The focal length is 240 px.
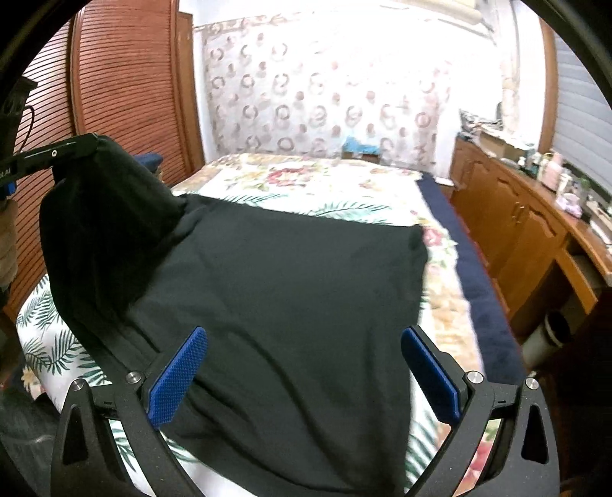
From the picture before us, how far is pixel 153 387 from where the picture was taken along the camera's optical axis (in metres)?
0.058

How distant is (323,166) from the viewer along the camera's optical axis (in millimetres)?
1324

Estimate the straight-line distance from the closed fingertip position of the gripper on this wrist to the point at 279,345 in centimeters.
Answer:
13.5

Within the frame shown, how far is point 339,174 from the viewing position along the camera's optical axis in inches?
49.32

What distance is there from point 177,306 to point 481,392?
325mm

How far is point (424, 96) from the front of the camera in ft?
4.744

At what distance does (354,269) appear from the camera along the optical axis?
331 mm

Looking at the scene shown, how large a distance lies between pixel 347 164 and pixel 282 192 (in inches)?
21.92

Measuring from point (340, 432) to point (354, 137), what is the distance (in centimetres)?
211.1

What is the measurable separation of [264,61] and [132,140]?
4.730 ft

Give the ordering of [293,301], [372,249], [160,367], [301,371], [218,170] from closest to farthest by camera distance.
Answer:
[160,367] → [301,371] → [293,301] → [372,249] → [218,170]

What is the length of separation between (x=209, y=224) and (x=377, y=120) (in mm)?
1887

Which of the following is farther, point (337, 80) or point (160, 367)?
point (337, 80)

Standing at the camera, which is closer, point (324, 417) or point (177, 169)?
point (324, 417)

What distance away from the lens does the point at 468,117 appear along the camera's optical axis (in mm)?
1370

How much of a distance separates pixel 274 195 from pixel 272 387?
3.036ft

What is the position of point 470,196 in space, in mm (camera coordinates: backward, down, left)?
(-1463, -493, -1268)

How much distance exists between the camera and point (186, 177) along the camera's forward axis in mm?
1233

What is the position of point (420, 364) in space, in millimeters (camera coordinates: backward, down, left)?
(-84, 43, -48)

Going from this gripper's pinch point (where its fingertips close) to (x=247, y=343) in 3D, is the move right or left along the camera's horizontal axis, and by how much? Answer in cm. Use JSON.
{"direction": "left", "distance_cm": 6.6}

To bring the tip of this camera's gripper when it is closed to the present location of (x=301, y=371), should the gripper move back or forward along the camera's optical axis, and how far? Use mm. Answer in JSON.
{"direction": "forward", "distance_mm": 97}

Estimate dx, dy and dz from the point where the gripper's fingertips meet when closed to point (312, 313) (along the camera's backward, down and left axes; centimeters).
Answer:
(-15.1, 2.7, -0.7)

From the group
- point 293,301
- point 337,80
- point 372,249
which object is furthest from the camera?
point 337,80

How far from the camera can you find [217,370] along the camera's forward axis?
0.744 ft

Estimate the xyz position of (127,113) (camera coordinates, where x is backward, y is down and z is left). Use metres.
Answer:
(-0.685, -0.658, 0.797)

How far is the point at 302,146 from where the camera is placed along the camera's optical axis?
199.4cm
